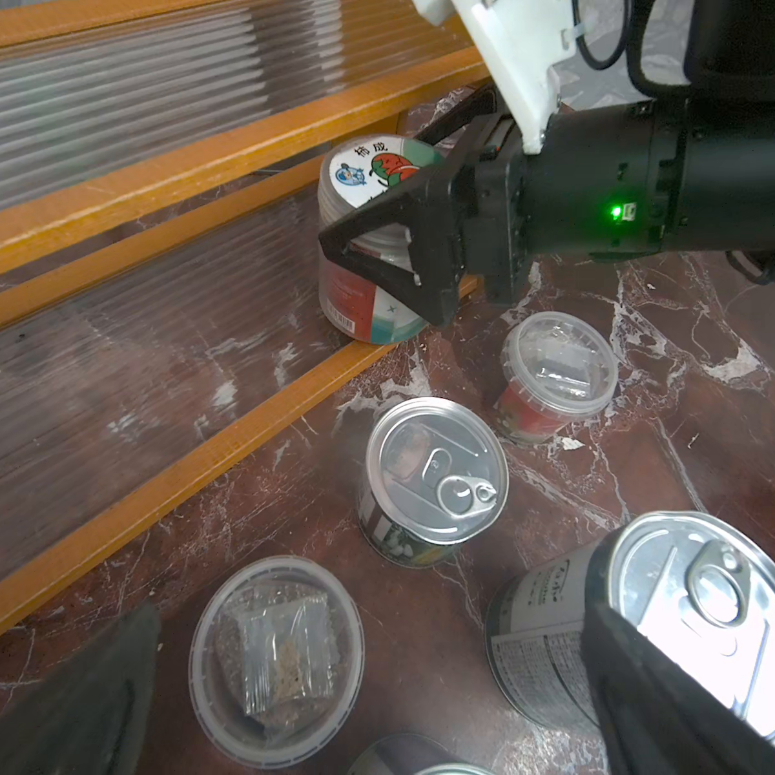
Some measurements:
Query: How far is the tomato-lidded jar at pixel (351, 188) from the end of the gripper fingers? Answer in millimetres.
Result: approx 198 mm
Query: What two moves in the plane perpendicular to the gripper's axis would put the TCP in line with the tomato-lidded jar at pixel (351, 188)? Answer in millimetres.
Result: It's 8 mm left and 71 mm up in the gripper's frame.
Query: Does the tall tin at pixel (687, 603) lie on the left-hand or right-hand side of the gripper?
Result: Hmm, right.
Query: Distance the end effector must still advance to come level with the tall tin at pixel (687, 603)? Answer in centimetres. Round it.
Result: 4 cm from the fingertips.
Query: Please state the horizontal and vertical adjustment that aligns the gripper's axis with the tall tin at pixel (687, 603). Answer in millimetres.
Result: To center the tall tin at pixel (687, 603) on the tool axis, the gripper moves 114 mm right and 46 mm down.
